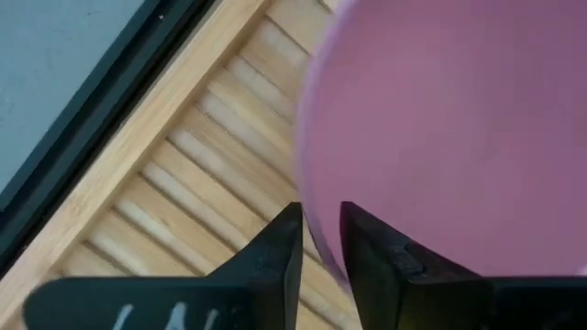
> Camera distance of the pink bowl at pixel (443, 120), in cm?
roughly 14.8 cm
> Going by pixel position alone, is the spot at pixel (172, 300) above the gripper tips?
no
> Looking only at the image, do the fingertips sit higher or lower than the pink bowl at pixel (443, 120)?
lower
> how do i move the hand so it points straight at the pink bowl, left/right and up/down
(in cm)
right by 6.4 cm, up by 2.7 cm
